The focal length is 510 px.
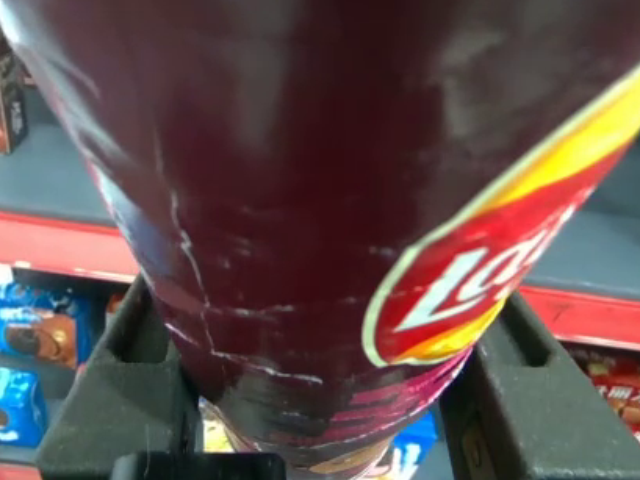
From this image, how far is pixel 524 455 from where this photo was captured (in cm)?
7.0

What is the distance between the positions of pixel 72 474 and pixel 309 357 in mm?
35

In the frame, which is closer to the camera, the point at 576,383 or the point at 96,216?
the point at 576,383

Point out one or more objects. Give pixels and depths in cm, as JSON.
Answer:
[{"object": "held can", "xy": [287, 152], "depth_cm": 3.8}]

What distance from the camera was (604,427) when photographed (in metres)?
0.07

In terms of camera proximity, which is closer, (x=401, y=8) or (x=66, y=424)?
(x=401, y=8)

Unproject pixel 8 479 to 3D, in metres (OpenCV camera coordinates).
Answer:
(-0.373, 0.288, 0.590)

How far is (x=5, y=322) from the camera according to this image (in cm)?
64.8

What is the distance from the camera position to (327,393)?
0.231 feet

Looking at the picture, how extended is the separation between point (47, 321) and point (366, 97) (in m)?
0.71

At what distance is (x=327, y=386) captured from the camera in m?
0.07

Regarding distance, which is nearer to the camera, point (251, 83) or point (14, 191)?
point (251, 83)

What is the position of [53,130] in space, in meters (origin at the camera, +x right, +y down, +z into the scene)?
(-0.241, -0.099, 0.448)

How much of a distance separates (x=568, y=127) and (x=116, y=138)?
0.115 ft

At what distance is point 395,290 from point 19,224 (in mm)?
384

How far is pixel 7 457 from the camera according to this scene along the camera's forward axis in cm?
58.8

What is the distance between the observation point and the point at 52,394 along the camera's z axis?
654 mm

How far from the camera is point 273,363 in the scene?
65 mm
